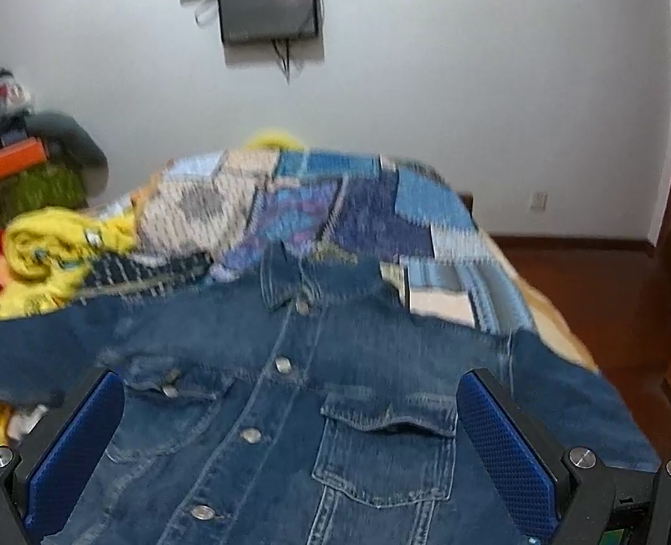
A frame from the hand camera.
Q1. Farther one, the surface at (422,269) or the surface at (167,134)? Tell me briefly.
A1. The surface at (167,134) is further away.

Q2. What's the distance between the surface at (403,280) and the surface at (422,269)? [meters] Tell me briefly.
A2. approx 0.06 meters

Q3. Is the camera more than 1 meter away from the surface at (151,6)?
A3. yes

